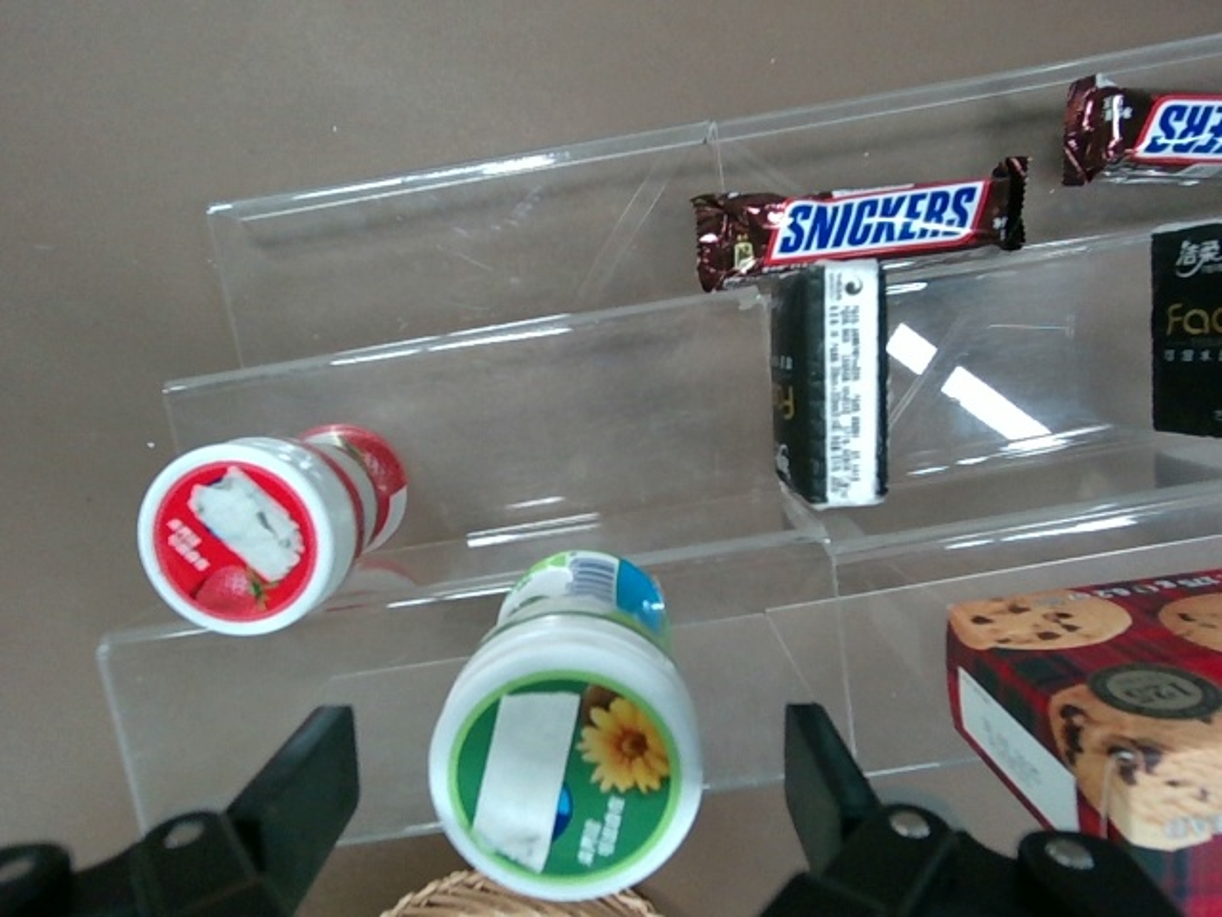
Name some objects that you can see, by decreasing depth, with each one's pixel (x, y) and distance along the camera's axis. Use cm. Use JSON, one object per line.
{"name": "clear acrylic display shelf", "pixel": [541, 354], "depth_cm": 36.0}
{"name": "Snickers candy bar", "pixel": [741, 237], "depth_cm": 31.8}
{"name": "Snickers candy bar", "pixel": [1112, 132], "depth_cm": 30.8}
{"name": "black small box", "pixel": [1186, 262], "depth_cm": 25.0}
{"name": "black small box", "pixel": [829, 342], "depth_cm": 22.1}
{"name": "white red-lidded bottle", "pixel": [245, 535], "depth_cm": 19.9}
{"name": "red cookie box", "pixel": [1098, 707], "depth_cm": 15.8}
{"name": "white green-labeled bottle", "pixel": [566, 751], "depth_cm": 14.2}

